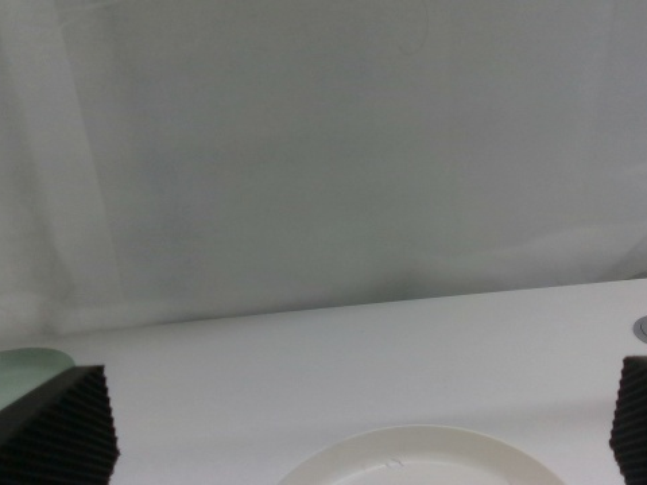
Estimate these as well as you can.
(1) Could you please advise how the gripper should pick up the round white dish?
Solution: Grip it gently by the rim and keep it level while lifting.
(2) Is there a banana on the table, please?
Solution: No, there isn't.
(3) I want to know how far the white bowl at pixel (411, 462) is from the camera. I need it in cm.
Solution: 38.7 centimetres
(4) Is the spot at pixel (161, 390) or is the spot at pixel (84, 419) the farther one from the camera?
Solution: the spot at pixel (161, 390)
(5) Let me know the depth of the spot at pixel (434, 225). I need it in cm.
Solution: 61.3 centimetres
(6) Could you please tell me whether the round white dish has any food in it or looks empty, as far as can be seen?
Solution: It looks empty.
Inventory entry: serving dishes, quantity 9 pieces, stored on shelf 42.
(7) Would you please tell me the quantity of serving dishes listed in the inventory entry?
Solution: The entry lists 9 pieces.
